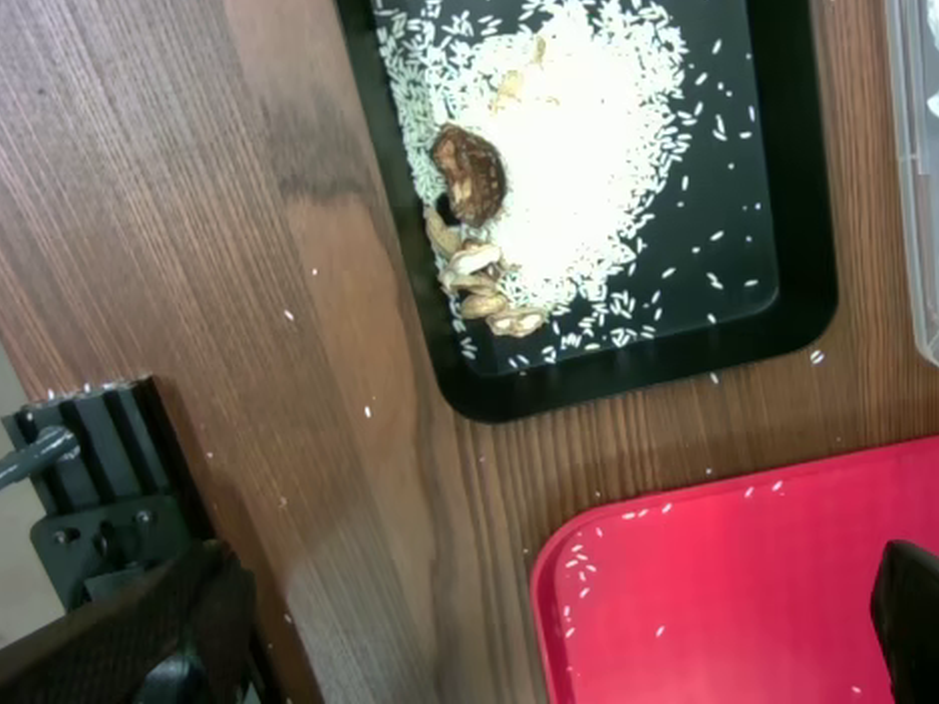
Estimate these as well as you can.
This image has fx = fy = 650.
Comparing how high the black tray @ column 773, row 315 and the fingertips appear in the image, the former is higher.
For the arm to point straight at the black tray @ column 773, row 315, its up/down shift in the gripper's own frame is 64 millimetres down.
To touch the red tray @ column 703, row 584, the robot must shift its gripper 82 millimetres right, 221 millimetres down and 209 millimetres forward.
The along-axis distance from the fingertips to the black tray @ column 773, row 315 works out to 241 millimetres.
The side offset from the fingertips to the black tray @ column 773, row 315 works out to 110 millimetres right.
